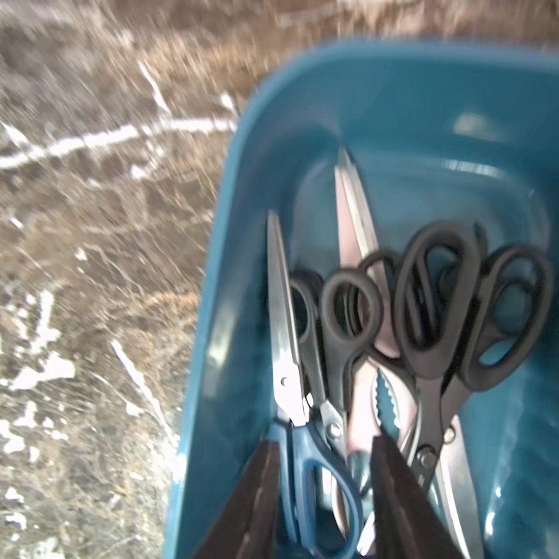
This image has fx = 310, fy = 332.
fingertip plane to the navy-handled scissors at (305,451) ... 0.041m.
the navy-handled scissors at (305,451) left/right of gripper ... Left.
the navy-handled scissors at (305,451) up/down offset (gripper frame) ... Down 0.051m.
